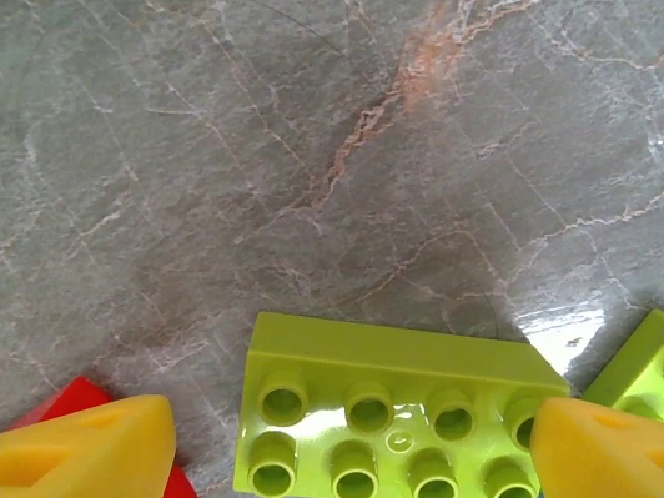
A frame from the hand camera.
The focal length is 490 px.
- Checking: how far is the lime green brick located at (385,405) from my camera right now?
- ~98 mm
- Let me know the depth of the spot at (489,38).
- ~94 mm
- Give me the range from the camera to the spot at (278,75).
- ~95 mm
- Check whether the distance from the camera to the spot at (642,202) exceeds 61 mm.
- yes
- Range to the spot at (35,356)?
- ~112 mm
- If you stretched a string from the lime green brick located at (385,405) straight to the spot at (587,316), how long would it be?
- ~52 mm
